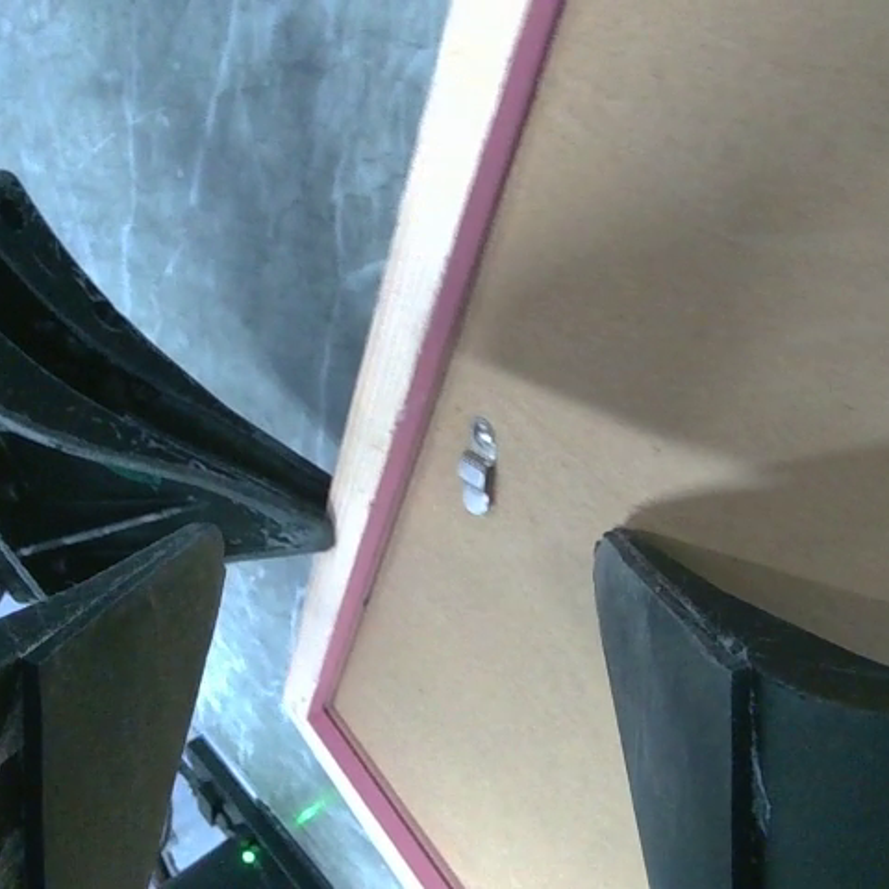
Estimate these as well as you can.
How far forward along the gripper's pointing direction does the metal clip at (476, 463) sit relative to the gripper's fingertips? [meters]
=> roughly 0.028m
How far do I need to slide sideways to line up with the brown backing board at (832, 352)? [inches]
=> right 2.3in
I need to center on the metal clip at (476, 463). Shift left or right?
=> right
